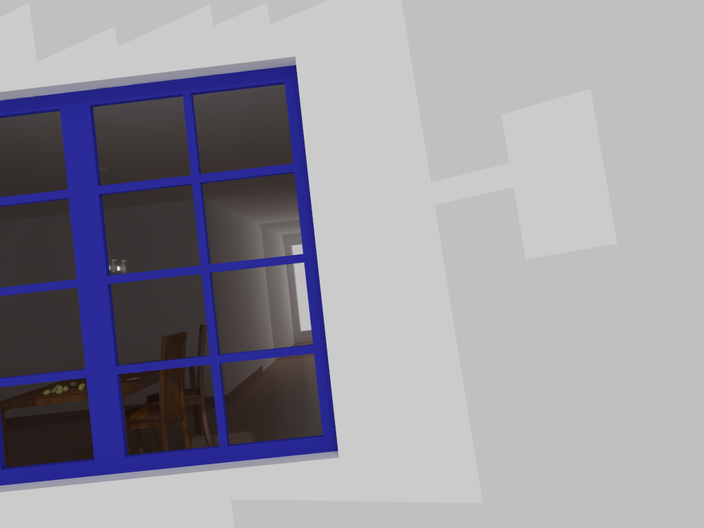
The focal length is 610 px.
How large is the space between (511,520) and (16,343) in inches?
279

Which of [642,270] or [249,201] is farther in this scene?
[249,201]

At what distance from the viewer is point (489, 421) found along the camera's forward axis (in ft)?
6.99

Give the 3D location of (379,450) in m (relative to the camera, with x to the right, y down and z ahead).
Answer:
(0.10, 0.66, 2.14)

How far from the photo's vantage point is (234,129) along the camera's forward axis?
4.42 m

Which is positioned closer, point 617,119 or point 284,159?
point 617,119

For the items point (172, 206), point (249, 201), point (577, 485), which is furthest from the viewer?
point (249, 201)

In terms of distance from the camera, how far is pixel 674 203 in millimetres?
2126

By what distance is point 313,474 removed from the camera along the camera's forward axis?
2143 mm

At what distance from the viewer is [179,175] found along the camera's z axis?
5873 mm

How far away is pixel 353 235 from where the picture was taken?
216 centimetres

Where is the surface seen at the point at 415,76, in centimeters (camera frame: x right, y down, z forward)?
(23, -66, 216)

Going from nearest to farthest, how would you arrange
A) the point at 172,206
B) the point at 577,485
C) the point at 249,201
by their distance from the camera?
the point at 577,485, the point at 172,206, the point at 249,201

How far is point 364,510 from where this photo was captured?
2.14 metres

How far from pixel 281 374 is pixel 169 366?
715 centimetres

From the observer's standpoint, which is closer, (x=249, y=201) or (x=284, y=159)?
(x=284, y=159)

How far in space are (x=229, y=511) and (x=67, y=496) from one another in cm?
58

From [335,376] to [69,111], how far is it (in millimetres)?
1396

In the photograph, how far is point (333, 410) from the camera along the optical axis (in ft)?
7.32

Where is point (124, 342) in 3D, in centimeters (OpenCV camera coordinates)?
(-277, 95, 742)

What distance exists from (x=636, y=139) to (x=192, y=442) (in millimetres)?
4704

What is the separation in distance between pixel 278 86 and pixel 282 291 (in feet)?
31.6

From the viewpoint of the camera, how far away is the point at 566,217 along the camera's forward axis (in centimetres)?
214
